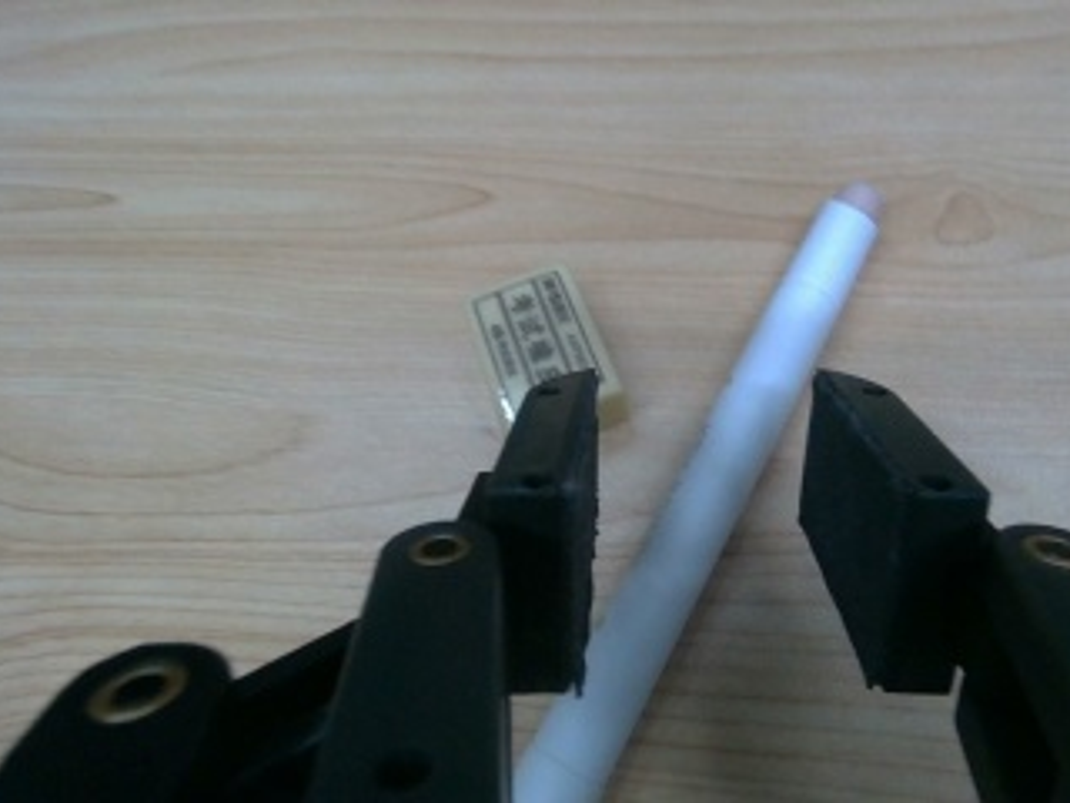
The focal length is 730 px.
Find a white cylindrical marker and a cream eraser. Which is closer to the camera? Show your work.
White cylindrical marker: at (576, 747), depth ≈ 10.3 cm
Cream eraser: at (540, 342), depth ≈ 13.3 cm
Comparison: 10.3 < 13.3
Closer: white cylindrical marker
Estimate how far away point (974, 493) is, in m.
0.071
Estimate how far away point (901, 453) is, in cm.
7.8
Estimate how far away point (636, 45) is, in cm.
19.0
